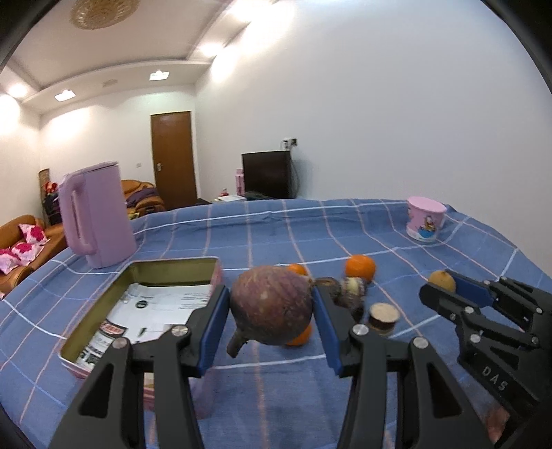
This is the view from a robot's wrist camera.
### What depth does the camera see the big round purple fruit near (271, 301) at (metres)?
Roughly 0.099 m from the viewpoint.

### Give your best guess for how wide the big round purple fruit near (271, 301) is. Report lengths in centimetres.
Approximately 4.3 cm.

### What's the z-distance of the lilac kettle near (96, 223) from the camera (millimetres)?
320 mm, roughly.

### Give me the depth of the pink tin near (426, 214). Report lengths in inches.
14.5 in, roughly.

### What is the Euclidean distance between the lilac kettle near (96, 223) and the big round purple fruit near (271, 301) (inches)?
It comes to 16.5 in.

